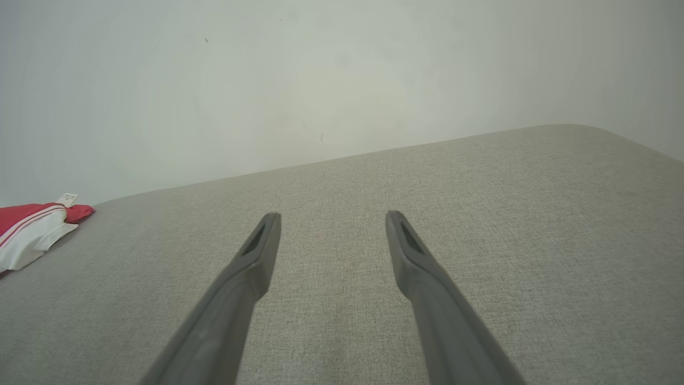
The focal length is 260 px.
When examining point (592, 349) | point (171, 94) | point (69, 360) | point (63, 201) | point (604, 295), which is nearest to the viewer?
point (592, 349)

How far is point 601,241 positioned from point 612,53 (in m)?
0.545

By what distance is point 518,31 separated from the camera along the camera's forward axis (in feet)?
1.591

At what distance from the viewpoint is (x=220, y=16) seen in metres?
0.508

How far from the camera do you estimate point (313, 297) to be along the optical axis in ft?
0.698

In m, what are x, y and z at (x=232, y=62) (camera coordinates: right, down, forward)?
(-0.242, -0.324, 0.553)

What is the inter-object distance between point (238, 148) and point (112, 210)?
0.962ft

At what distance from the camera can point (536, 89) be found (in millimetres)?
534

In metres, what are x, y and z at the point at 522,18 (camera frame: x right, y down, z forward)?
(0.333, -0.367, 0.473)

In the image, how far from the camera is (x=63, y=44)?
0.544 m

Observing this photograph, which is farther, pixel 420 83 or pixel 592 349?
pixel 420 83

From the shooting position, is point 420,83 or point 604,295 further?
point 420,83

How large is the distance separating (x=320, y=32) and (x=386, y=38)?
0.130m

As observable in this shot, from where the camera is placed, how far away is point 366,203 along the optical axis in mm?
305

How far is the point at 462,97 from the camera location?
21.87 inches

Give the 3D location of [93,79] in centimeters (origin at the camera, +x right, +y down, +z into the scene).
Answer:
(-59.7, -31.7, 58.5)

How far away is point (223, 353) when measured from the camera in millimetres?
62

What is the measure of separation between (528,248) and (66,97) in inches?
38.94

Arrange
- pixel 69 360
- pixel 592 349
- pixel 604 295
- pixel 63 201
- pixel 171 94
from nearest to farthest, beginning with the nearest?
pixel 592 349
pixel 604 295
pixel 69 360
pixel 63 201
pixel 171 94

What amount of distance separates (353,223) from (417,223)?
0.065 metres

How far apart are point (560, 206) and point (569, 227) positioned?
1.26 inches

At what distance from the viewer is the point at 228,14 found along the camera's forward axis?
505 mm

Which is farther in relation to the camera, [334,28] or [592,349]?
[334,28]
